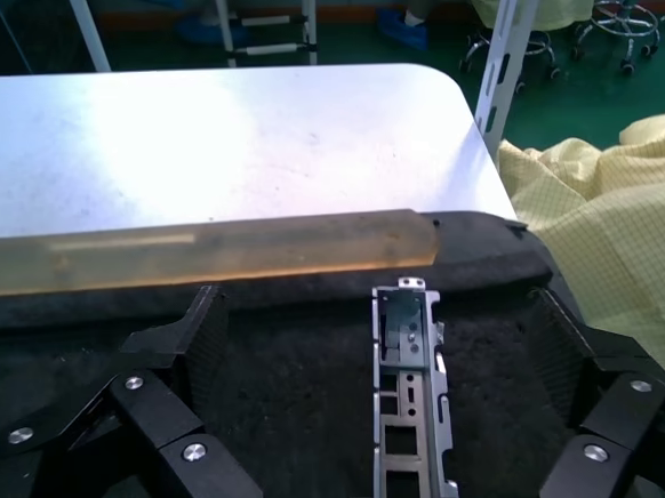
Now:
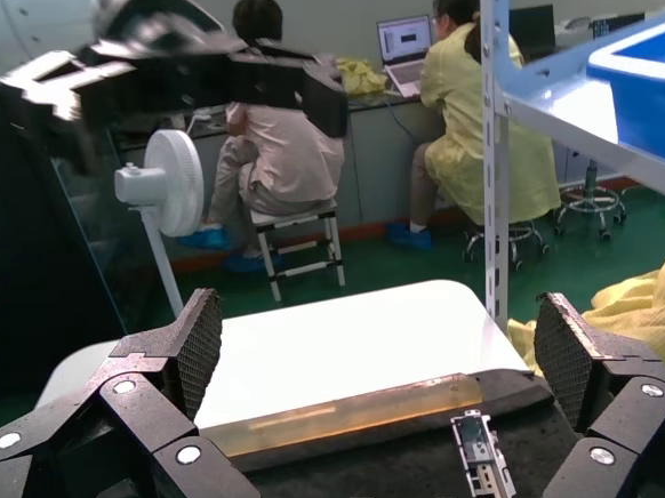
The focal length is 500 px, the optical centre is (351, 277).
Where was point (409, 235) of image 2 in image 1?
[402, 29]
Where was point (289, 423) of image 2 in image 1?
[110, 251]
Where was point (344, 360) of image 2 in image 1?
[237, 161]
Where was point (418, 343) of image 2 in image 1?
[359, 152]
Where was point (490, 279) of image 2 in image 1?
[491, 74]
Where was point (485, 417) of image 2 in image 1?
[431, 294]
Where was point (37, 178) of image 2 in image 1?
out of view
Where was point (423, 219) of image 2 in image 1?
[423, 11]
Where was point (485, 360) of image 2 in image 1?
[454, 194]
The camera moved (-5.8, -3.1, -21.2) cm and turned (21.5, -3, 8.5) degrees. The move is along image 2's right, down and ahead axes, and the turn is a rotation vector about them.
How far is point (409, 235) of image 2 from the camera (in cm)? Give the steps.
Match in image 1: (402, 29)
Lens distortion: small
Without the rotation = (402, 29) rotated by (-21.5, 3, -8.5) degrees = (402, 227)
Parallax in y = 227 - 235 = -8 px, too small to triangulate
Estimated depth ≈ 259.8 cm
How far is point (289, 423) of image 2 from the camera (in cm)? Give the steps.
Match in image 1: (110, 251)
Lens distortion: small
Without the rotation = (110, 251) rotated by (-21.5, 3, -8.5) degrees = (140, 479)
Parallax in x = 140 - 289 = -149 px
Pixels from centre = 140 - 351 = -211 px
Depth = (focal length × move right - pixels from centre × move ahead) / parallax = (500 × (-5.8) - (-211) × (-21.2)) / (-149) = (-2900 - 4473.2) / (-149) = -7373.2 / (-149) = 49.5 cm
